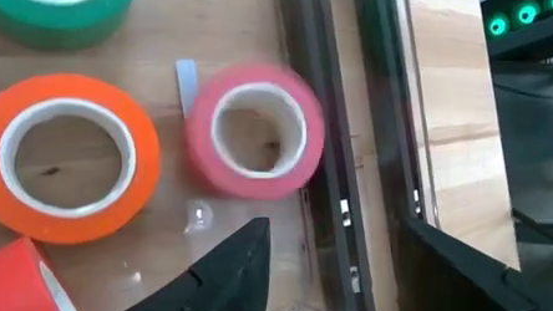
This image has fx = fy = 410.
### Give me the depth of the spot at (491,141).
about 304 millimetres

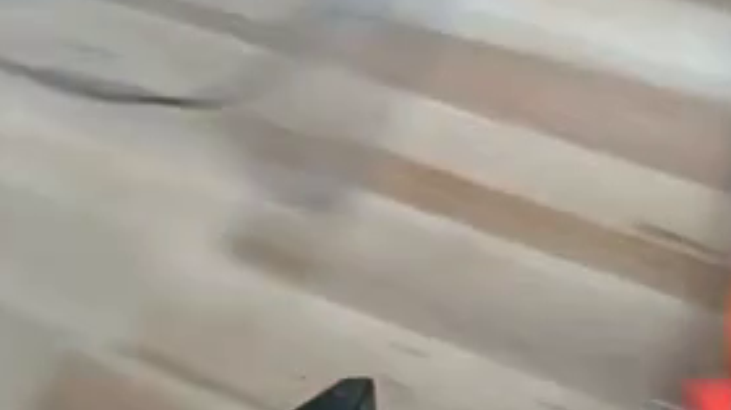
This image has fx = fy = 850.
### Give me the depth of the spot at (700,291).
about 286 millimetres

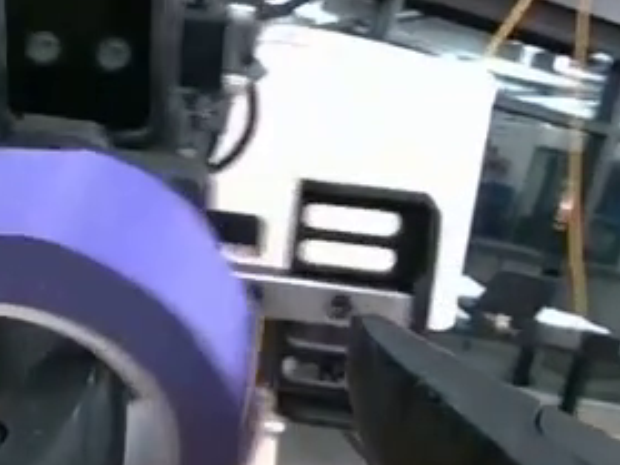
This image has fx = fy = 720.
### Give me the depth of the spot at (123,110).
about 183 millimetres

